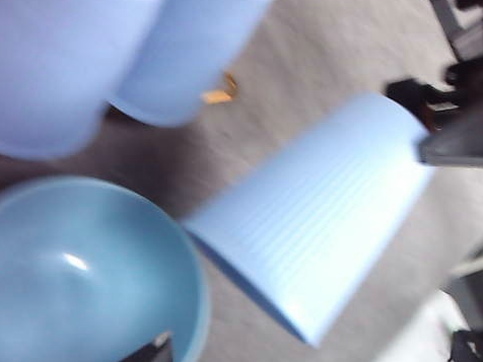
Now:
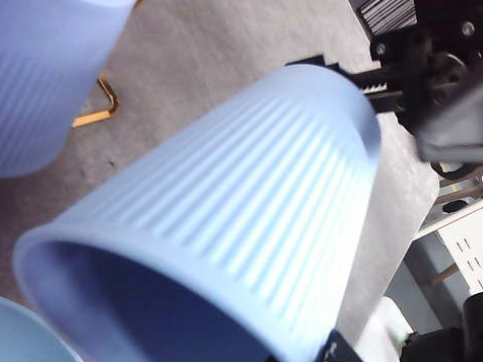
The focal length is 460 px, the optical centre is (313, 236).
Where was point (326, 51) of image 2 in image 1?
[413, 65]
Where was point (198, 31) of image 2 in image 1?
[303, 39]
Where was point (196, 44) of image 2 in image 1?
[300, 49]
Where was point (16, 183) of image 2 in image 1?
[161, 138]
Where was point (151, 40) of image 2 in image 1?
[266, 43]
